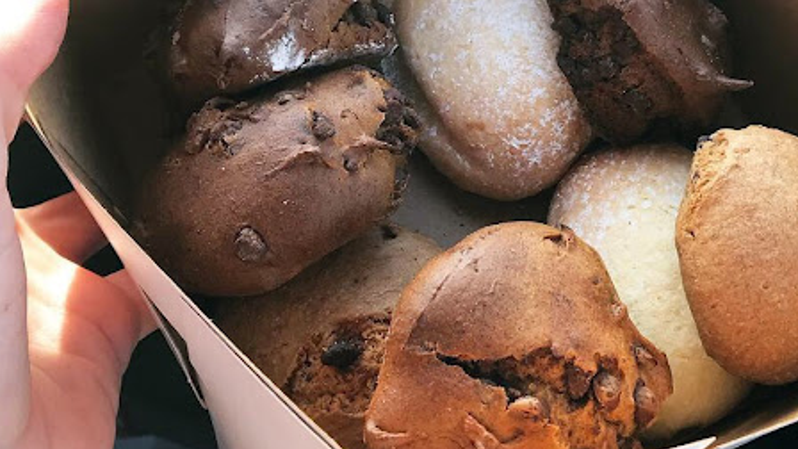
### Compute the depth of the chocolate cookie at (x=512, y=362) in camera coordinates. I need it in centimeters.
Maybe 38.9 centimeters.

